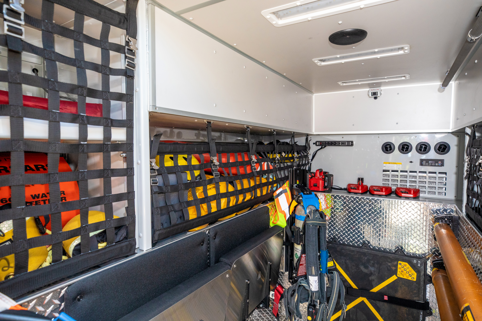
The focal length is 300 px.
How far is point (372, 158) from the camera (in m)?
2.02
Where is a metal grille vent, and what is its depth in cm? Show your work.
Pixel: (418, 181)
Endpoints: (382, 176), (446, 185)
Apparent size = sqrt((446 - 382)^2 + (185 - 176)^2) = 65 px
Real size: about 40.6 cm
Distance = focal length * real size / apparent size = 300 * 40.6 / 65 = 187.4 cm
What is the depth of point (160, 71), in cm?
90.5
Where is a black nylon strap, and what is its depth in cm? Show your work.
Pixel: (388, 299)
Endpoints: (346, 290), (429, 307)
Apparent size = sqrt((429 - 346)^2 + (307 - 290)^2) = 85 px
Real size: about 50.0 cm
Distance = focal length * real size / apparent size = 300 * 50.0 / 85 = 176.5 cm
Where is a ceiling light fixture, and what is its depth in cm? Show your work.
Pixel: (364, 55)
Endpoints: (314, 62), (409, 48)
Apparent size = sqrt((409 - 314)^2 + (62 - 48)^2) = 96 px
Real size: about 42.7 cm
Distance = focal length * real size / apparent size = 300 * 42.7 / 96 = 133.4 cm
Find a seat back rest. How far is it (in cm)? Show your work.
Pixel: (236, 232)
Endpoints: (209, 250), (269, 210)
Apparent size = sqrt((269 - 209)^2 + (250 - 210)^2) = 72 px
Real size: about 31.0 cm
Distance = focal length * real size / apparent size = 300 * 31.0 / 72 = 129.2 cm
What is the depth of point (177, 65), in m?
0.96
